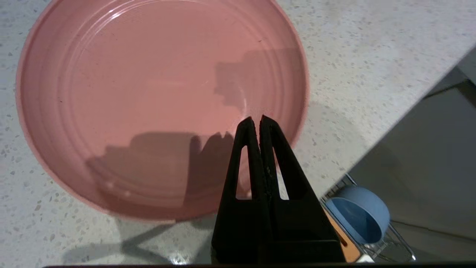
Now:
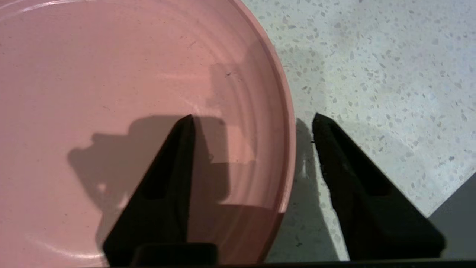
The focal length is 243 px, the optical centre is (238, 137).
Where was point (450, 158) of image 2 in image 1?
[408, 85]
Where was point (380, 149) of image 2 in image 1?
[362, 82]
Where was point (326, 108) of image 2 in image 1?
[324, 58]
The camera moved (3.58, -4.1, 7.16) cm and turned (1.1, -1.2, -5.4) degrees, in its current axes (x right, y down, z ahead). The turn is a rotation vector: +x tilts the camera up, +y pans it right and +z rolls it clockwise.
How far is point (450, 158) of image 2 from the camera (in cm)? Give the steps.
In image 1: (408, 85)
Lens distortion: small
With the camera's turn undone = (408, 85) rotated by (-1.1, 1.2, 5.4) degrees = (419, 106)
Shift in y = 106 - 158 = -52 px
Pixels from centre = 106 - 137 = -31 px
Depth = (focal length * move down - pixels from centre * move ahead) / shift = (243 * (-4.1) - (-31) * 7.16) / (-52) = (-996.3 - (-221.96)) / (-52) = -774.34 / (-52) = 14.9 cm
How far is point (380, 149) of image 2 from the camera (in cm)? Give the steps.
In image 1: (362, 82)
Lens distortion: small
With the camera's turn undone = (362, 82) rotated by (-1.1, 1.2, 5.4) degrees = (372, 99)
Shift in y = 99 - 149 = -50 px
Pixels from centre = 99 - 137 = -38 px
Depth = (focal length * move down - pixels from centre * move ahead) / shift = (243 * (-4.1) - (-38) * 7.16) / (-50) = (-996.3 - (-272.08)) / (-50) = -724.22 / (-50) = 14.5 cm
